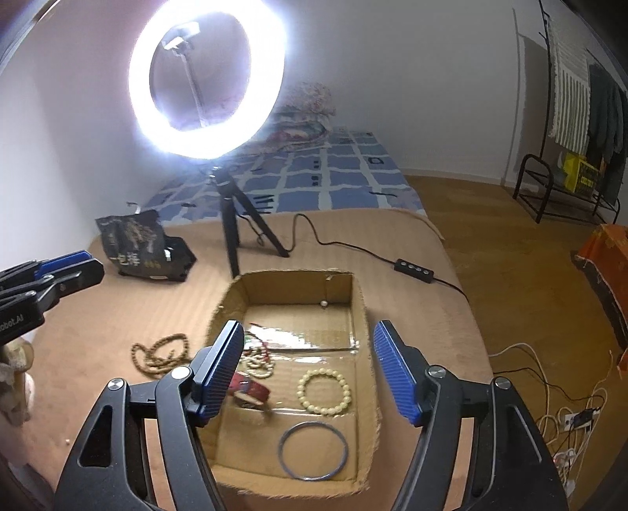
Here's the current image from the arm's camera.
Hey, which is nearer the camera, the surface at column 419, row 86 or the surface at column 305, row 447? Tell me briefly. The surface at column 305, row 447, I think.
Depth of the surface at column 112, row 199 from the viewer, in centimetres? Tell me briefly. 64.4 cm from the camera.
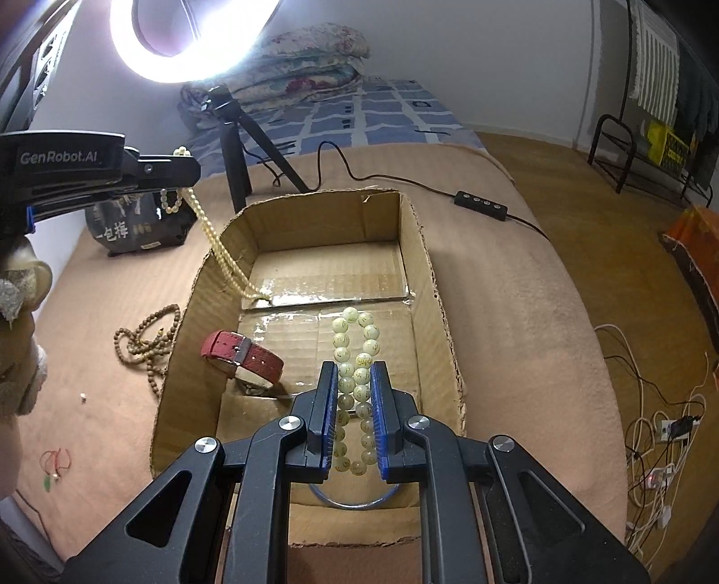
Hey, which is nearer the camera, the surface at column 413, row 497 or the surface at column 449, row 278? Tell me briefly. The surface at column 413, row 497, I think.
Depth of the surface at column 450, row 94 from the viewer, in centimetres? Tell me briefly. 113.8 cm from the camera.
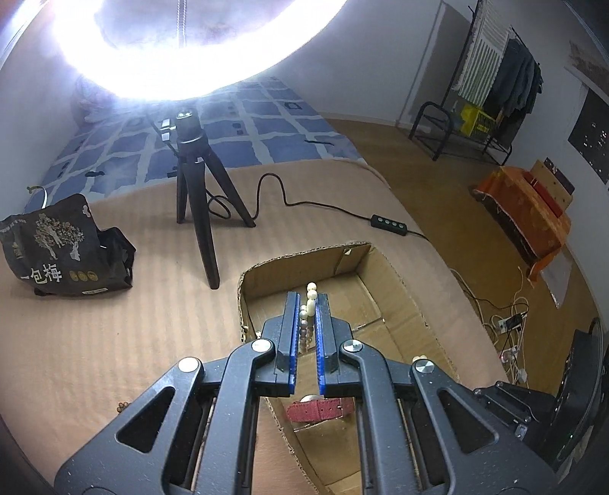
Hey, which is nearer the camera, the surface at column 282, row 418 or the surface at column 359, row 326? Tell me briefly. The surface at column 282, row 418, I think.
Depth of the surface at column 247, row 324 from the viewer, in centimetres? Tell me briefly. 21.2 cm from the camera.
